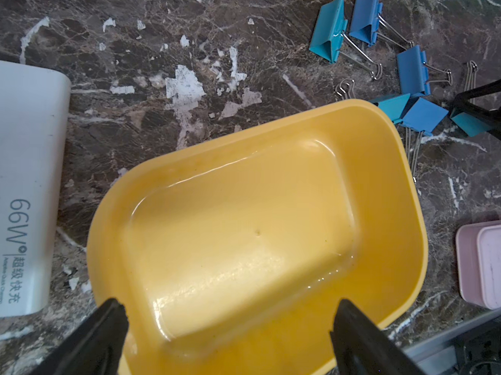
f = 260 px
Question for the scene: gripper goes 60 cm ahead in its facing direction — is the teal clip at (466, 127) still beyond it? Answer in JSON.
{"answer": false}

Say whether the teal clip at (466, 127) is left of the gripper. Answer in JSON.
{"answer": false}

